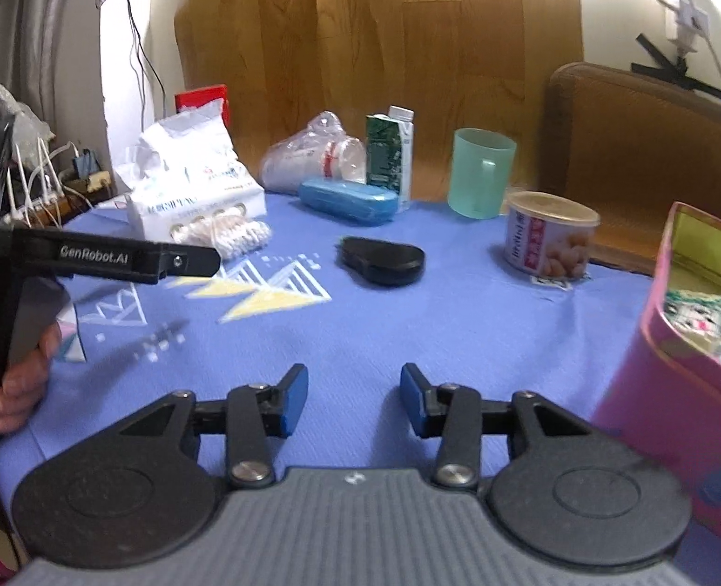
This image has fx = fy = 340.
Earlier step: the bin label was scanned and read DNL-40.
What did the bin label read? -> The bin label read DNL-40.
Which lies at the greater depth: the surface at (329, 340) or the tissue pack @ (193, 181)? -> tissue pack @ (193, 181)
What's the depth of the surface at (318, 329) in this frame (millimetres)? -> 209
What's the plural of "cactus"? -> cacti or cactuses
how far is it the tissue pack @ (193, 181) to the surface at (318, 329)
[millimetres] -> 253
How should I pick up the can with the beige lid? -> grip its sides and keep it upright
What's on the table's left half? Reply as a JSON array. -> ["white box with crumpled white packaging", "red box", "bundle of white cord", "clear plastic-wrapped item", "shiny blue pack"]
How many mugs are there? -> just one
